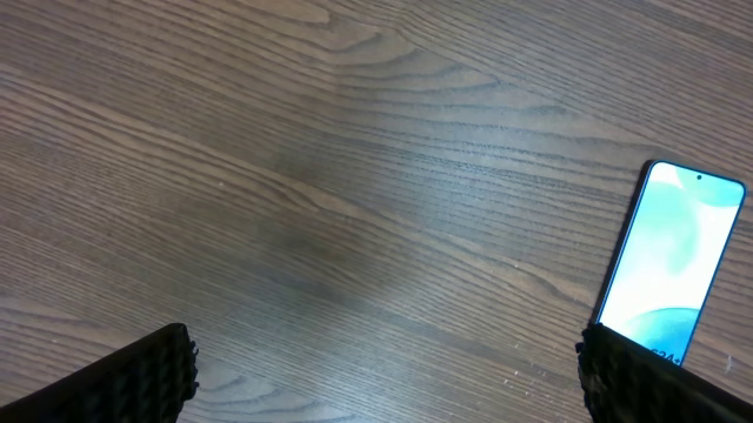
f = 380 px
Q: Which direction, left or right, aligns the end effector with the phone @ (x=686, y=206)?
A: right
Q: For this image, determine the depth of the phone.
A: 282 millimetres
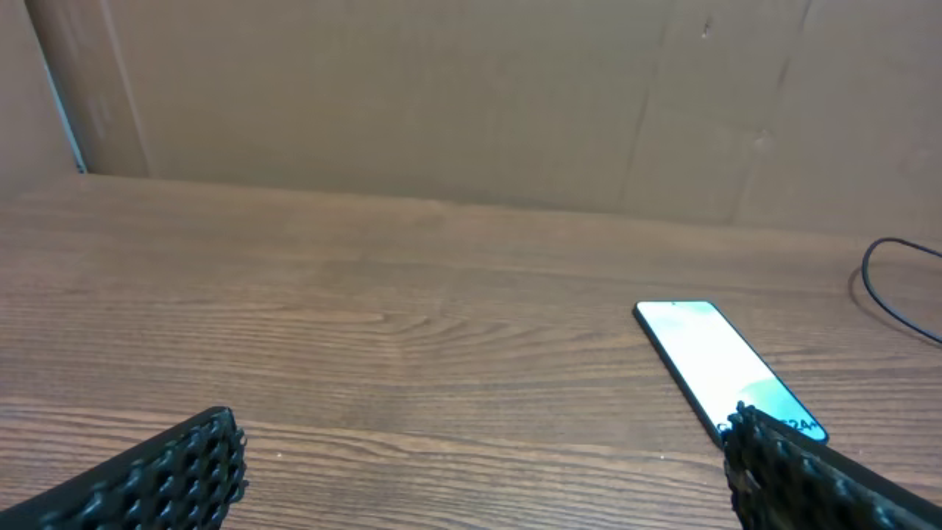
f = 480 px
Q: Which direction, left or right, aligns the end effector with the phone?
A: right
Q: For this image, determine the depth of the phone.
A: 351 millimetres
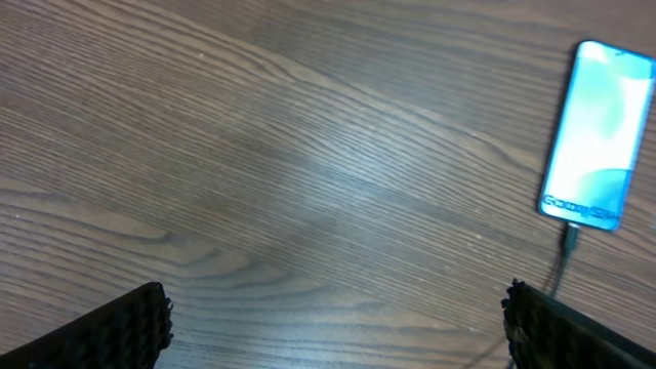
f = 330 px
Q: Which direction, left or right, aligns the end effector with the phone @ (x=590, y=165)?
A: right
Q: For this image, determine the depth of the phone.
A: 287 millimetres
